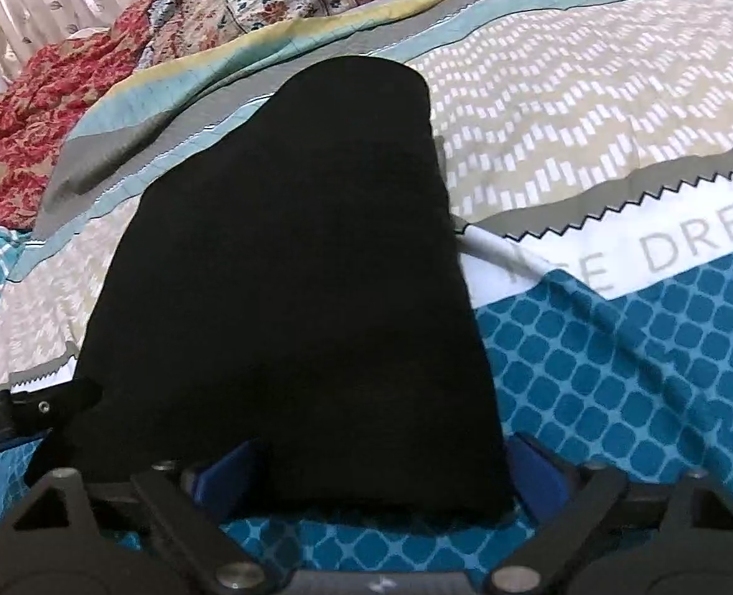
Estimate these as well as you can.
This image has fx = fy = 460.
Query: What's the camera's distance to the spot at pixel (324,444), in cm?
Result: 14.4 centimeters
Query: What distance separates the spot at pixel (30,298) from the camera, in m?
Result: 0.522 meters
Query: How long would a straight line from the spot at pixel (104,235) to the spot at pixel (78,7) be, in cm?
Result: 118.4 centimeters
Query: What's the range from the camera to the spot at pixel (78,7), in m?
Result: 1.039 meters
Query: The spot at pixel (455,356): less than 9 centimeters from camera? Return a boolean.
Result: false
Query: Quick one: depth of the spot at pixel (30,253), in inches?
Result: 26.3 inches
